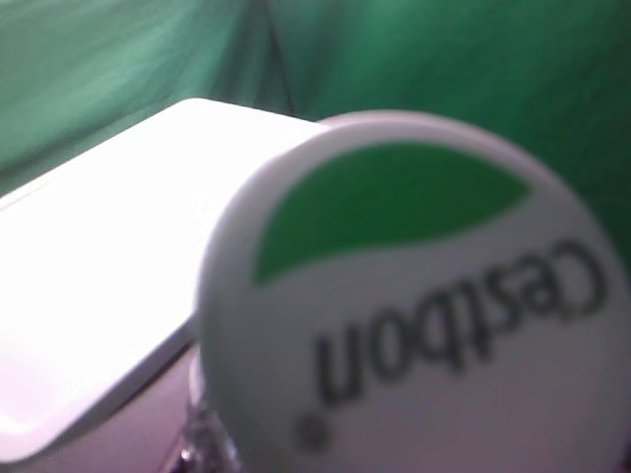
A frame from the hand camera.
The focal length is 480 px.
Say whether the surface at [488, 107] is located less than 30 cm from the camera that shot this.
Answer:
No
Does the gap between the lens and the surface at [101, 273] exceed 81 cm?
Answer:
No
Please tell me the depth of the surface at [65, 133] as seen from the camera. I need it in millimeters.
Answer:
Somewhere near 497 mm.
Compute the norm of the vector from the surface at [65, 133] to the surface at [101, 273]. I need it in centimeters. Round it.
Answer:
About 22 cm.
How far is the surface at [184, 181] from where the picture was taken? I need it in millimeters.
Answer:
The surface at [184, 181] sits about 434 mm away.
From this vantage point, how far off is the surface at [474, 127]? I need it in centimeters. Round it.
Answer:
57 cm from the camera.
